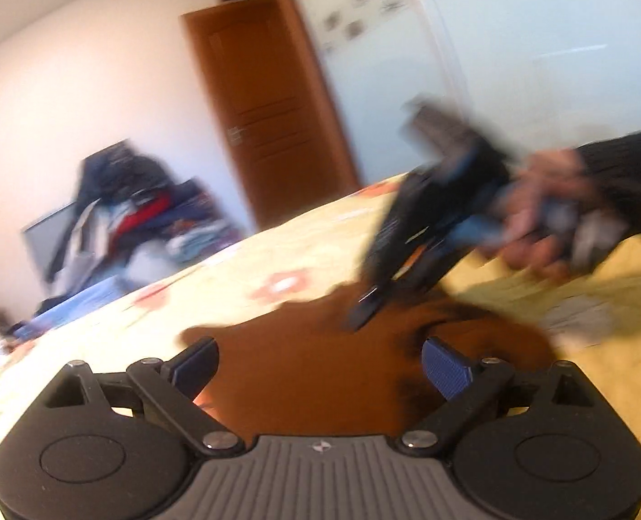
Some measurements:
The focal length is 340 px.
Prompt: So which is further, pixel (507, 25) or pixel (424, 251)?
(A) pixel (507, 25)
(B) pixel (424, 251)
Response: (A) pixel (507, 25)

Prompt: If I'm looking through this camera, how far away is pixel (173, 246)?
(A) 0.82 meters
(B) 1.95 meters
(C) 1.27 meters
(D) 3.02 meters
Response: (B) 1.95 meters

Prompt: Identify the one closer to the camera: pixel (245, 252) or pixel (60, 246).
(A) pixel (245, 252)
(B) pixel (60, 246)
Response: (A) pixel (245, 252)

